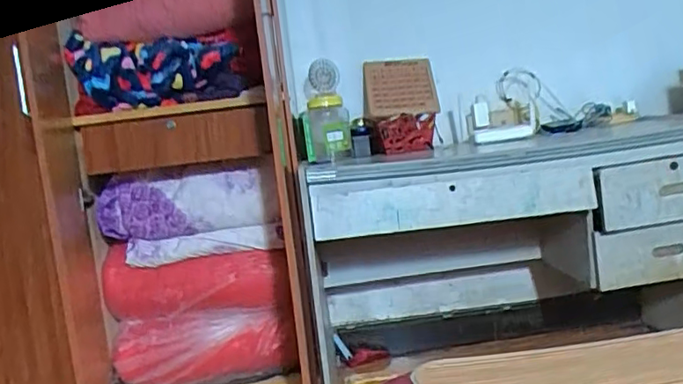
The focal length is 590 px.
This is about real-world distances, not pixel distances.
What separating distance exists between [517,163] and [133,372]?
1.190 metres

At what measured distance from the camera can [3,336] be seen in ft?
5.274

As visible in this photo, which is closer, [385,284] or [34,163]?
[34,163]

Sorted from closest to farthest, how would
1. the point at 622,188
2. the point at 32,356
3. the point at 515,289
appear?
1. the point at 622,188
2. the point at 32,356
3. the point at 515,289

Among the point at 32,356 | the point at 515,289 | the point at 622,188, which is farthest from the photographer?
the point at 515,289

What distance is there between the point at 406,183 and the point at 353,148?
1.959 feet

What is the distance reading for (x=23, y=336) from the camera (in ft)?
5.247

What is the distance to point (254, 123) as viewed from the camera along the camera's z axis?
58.74 inches

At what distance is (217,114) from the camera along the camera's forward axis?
150.0cm

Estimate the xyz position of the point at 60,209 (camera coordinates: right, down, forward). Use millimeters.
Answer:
(-697, 43, 1454)

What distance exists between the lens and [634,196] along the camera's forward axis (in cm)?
143.0

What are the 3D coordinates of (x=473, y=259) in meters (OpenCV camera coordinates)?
(0.424, 0.217, 1.889)

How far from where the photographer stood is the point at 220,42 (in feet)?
5.942

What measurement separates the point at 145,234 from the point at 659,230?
53.52 inches

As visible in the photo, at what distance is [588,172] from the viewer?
1.459 meters

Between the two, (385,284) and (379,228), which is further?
(385,284)

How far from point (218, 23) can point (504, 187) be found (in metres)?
0.950

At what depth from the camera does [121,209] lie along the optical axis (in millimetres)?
1657

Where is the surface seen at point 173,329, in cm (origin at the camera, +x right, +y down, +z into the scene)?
(-47.1, 38.7, 164.7)

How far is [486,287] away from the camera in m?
2.068

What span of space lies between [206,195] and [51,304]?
49.7cm

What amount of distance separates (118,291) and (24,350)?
28.3 centimetres

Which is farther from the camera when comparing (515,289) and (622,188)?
(515,289)
